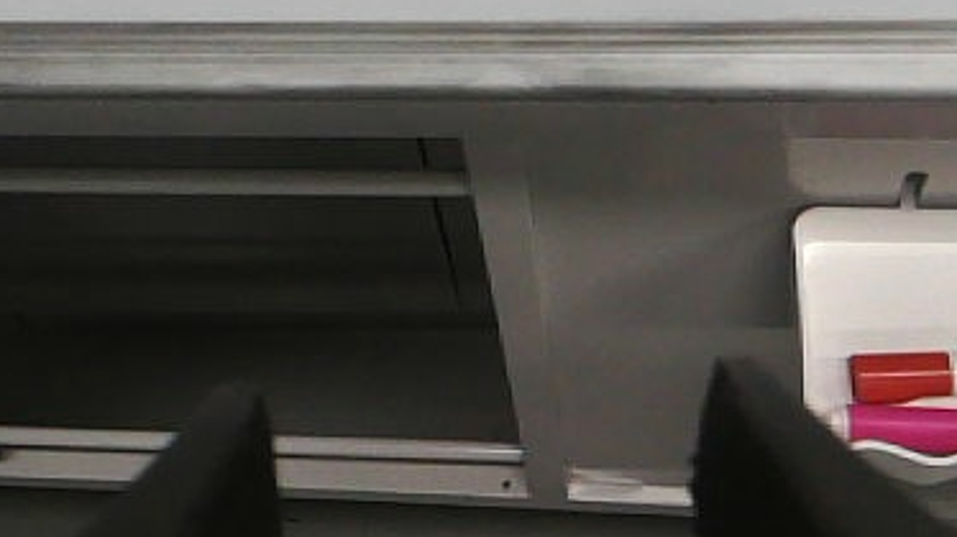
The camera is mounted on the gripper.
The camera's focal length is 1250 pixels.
How far must the end effector move forward until its tips are level with the small white tray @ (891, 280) in cm? Tell me briefly.

Roughly 28.2 cm ahead of the tips.

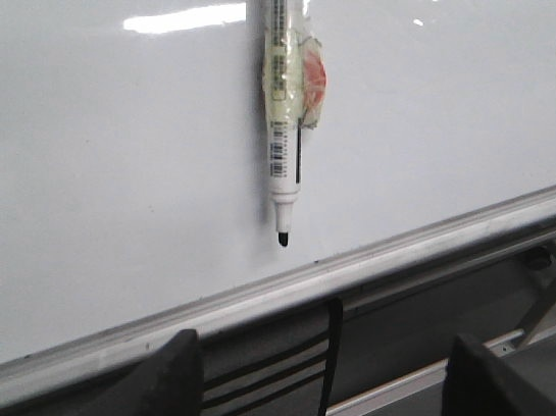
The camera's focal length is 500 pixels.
How far must the end effector move forward until its tips are level with the white marker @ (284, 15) in cm? Tell me briefly.

Roughly 11.8 cm ahead of the tips.

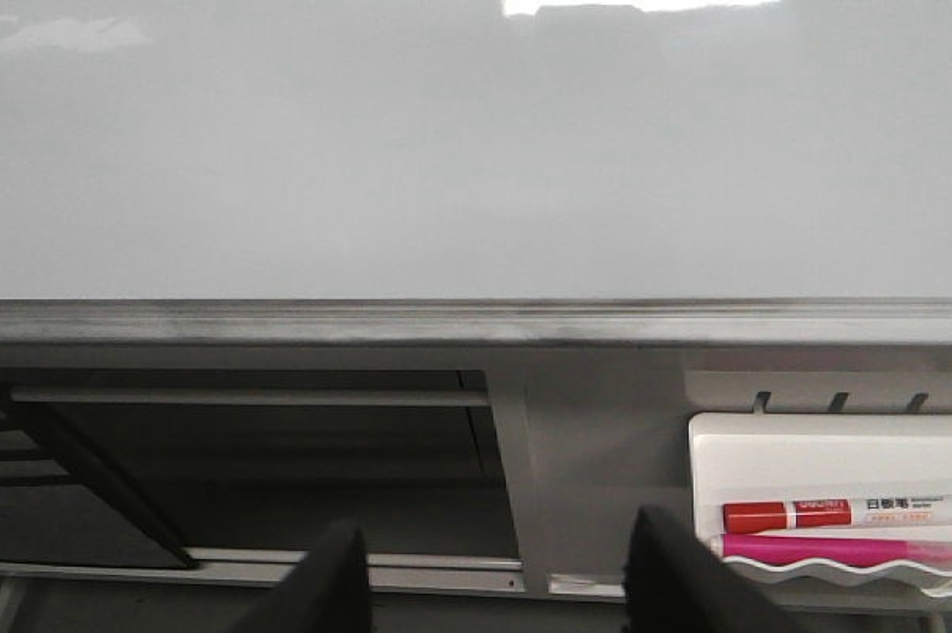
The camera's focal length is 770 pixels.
How far must the end effector move forward until its tips are level with the small white tray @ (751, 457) in cm? Tell me briefly.

Roughly 28.3 cm ahead of the tips.

